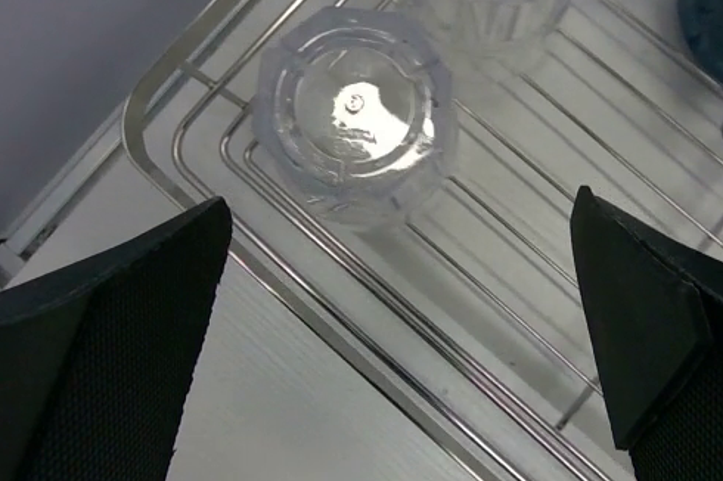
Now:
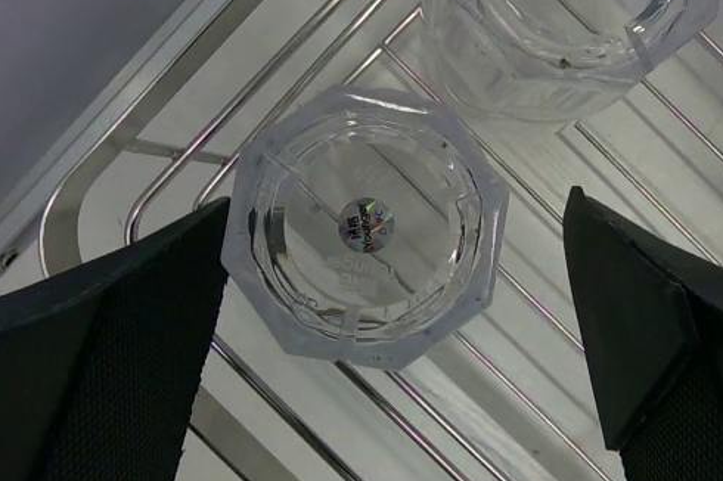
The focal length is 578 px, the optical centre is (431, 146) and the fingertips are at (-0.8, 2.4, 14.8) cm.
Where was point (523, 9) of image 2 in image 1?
out of view
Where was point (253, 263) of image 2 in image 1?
[275, 139]
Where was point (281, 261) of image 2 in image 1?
[294, 136]
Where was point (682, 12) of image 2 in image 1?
out of view
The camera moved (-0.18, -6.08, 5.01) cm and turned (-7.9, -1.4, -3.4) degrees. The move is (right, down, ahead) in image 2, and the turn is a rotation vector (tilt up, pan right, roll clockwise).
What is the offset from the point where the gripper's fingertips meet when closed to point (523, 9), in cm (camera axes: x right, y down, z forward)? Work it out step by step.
In image 1: out of view, so can't triangulate
Depth ≈ 13.5 cm
Right of the camera = (x - centre x) × depth / focal length = (523 - 431) × 13.5 / 578 = 2.1 cm
Down from the camera = (y - centre y) × depth / focal length = (9 - 146) × 13.5 / 578 = -3.2 cm
From the fingertips = (right, down, depth) - fingertips = (2.1, -3.2, 13.5) - (-0.8, 2.4, 14.8) = (2.9, -5.6, -1.3) cm
Is that point where the fingertips would close? no
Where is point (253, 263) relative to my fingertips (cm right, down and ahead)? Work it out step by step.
In image 1: (275, 139)
Lens distortion: small
Corrected for the turn = (275, 139) rotated by (7.9, 1.4, 3.4) degrees = (291, 50)
Parallax in y = 50 - 263 = -213 px
Pixels from centre = 50 - 146 = -96 px
Depth = (focal length × move down - pixels from centre × move ahead) / parallax = (578 × (-6.08) - (-96) × 5.01) / (-213) = (-3514.24 - (-480.96)) / (-213) = -3033.28 / (-213) = 14.2 cm
Right of the camera = (x - centre x) × depth / focal length = (253 - 431) × 14.2 / 578 = -4.4 cm
Down from the camera = (y - centre y) × depth / focal length = (263 - 146) × 14.2 / 578 = 2.9 cm
From the fingertips = (right, down, depth) - fingertips = (-4.4, 2.9, 14.2) - (-0.8, 2.4, 14.8) = (-3.6, 0.5, -0.6) cm
Is that point where the fingertips would close? maybe
